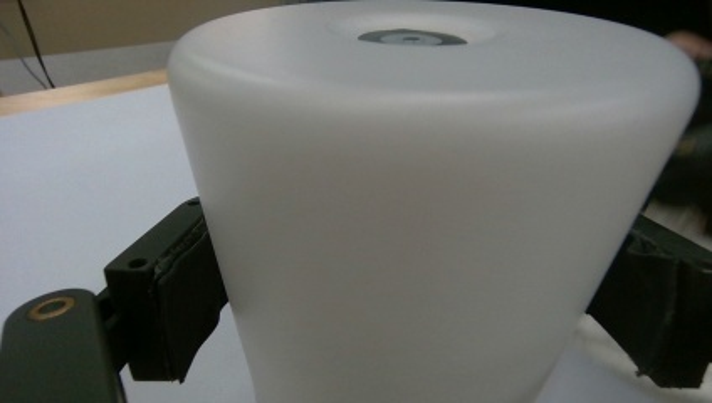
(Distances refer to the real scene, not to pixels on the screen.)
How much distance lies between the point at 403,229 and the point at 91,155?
0.300 metres

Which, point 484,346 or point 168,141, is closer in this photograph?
point 484,346

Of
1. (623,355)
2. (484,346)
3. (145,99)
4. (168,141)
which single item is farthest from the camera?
(145,99)

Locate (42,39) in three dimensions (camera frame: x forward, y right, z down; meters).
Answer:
(1.188, -1.027, -0.533)

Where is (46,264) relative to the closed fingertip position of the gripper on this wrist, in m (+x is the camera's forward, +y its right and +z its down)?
(0.078, -0.172, 0.031)

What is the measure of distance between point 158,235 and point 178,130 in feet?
0.872

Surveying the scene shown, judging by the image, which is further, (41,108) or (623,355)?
(41,108)

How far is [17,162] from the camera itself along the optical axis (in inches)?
9.87

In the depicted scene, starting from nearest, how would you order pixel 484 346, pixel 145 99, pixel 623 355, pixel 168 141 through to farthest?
pixel 484 346 < pixel 623 355 < pixel 168 141 < pixel 145 99

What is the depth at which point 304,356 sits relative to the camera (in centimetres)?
6.6

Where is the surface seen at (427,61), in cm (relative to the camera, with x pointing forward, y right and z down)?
(5.1, 1.0, -2.0)

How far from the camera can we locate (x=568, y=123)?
0.041 m

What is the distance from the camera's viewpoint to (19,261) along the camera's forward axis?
19.0cm

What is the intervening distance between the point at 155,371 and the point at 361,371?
0.041m

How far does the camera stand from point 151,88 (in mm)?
361

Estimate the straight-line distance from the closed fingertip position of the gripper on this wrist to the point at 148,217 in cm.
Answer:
17.8

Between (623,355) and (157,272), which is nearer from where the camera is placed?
(157,272)

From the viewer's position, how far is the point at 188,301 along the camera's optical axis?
73 mm

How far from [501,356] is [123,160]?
0.942 feet

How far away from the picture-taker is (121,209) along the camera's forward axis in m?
0.227

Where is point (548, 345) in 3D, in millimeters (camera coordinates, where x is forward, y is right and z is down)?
(68, 36, 27)

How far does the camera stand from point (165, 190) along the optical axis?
245 millimetres

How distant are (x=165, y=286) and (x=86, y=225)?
7.59 inches

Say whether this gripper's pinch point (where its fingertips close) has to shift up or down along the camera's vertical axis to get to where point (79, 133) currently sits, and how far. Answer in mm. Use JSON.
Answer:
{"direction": "up", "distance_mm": 56}

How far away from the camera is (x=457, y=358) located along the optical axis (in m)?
0.061

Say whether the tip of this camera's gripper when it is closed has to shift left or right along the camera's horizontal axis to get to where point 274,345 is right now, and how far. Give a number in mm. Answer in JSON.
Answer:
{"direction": "left", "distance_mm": 25}

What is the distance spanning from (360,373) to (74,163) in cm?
28.4
